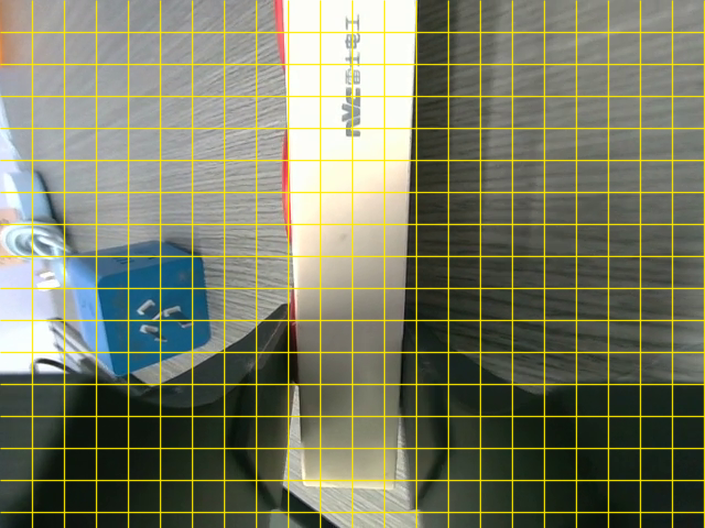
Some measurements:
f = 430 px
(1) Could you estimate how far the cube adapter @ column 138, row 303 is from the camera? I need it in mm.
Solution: 237
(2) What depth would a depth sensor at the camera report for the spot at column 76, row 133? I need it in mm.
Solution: 384
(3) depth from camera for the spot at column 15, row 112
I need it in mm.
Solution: 546
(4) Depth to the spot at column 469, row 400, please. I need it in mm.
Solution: 68
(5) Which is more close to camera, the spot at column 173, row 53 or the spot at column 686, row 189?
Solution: spot at column 686, row 189
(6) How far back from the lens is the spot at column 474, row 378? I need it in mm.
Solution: 84
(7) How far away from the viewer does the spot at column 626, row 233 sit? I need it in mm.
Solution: 100
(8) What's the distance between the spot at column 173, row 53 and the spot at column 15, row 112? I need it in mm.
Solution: 468
